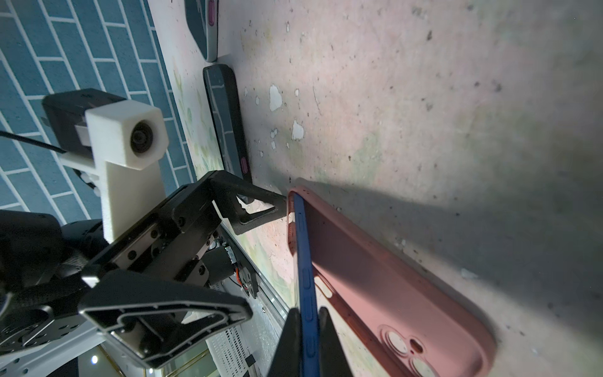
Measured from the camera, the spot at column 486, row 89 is 7.1 cm away.
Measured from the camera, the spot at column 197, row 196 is 17.1 cm away.
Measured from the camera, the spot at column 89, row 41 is 44.6 cm away.
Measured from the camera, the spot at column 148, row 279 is 11.4 cm away.
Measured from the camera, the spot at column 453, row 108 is 7.9 cm away.
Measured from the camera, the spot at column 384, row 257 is 12.2 cm away.
